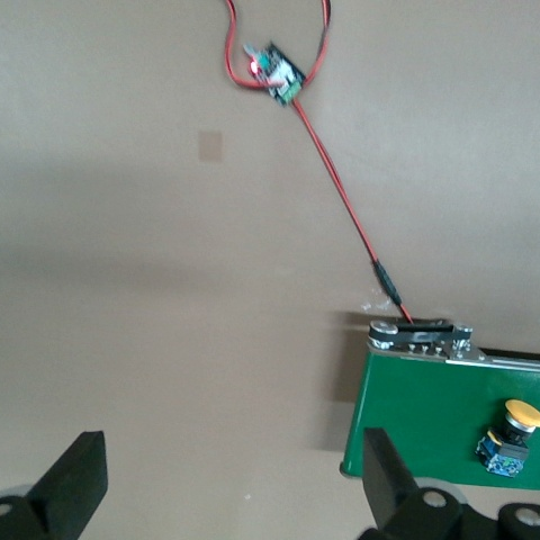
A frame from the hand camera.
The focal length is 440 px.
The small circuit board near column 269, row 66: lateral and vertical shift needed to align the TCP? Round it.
Right by 1 cm, then up by 24 cm
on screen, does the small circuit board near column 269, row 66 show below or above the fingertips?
Above
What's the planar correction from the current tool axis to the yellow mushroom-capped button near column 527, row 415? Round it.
Right by 28 cm, then down by 11 cm
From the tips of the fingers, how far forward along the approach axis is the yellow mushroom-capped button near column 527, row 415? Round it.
28 cm
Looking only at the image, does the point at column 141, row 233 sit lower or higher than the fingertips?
Higher
